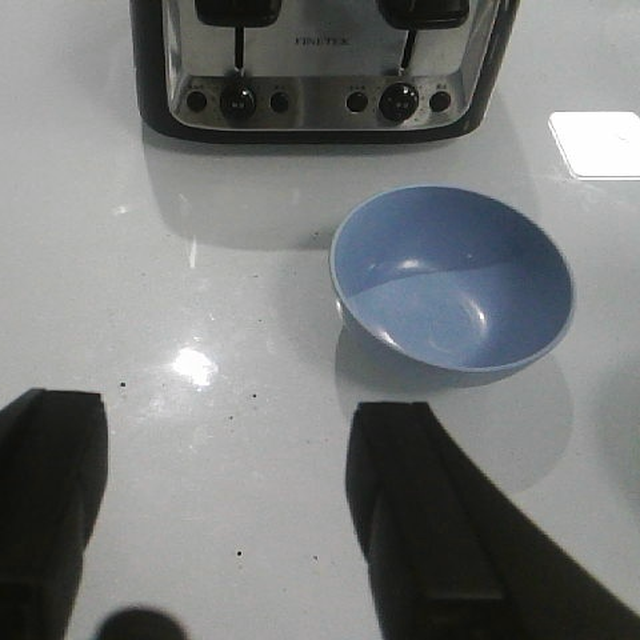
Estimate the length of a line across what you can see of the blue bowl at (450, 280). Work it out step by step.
Physical size ≈ 13.2 cm
Edges: (331, 252), (572, 306)
Size in the image = √((572 - 331)² + (306 - 252)²) = 247 px
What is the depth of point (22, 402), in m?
0.107
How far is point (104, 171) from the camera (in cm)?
49.6
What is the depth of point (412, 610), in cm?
7.6
